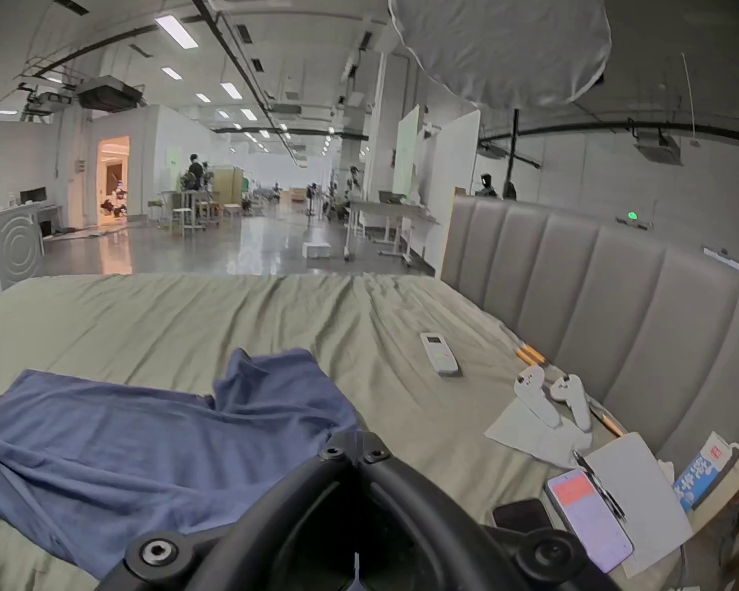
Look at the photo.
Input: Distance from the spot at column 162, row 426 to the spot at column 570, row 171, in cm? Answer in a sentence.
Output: In the real scene, the spot at column 570, row 171 and the spot at column 162, row 426 are separated by 891.1 centimeters, point to point.
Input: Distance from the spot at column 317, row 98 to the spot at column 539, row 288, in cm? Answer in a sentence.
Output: In the real scene, the spot at column 539, row 288 and the spot at column 317, row 98 are separated by 794.7 centimeters, point to point.
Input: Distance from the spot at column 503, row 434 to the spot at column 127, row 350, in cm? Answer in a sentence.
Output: In the real scene, the spot at column 127, row 350 and the spot at column 503, row 434 are separated by 69.3 centimeters, point to point.
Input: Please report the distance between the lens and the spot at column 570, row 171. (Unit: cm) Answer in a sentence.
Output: The camera sees the spot at column 570, row 171 at a depth of 609.1 centimeters.
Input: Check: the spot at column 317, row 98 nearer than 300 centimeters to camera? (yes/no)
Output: no
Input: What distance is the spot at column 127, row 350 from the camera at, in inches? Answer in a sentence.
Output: In this image, the depth of the spot at column 127, row 350 is roughly 16.7 inches.
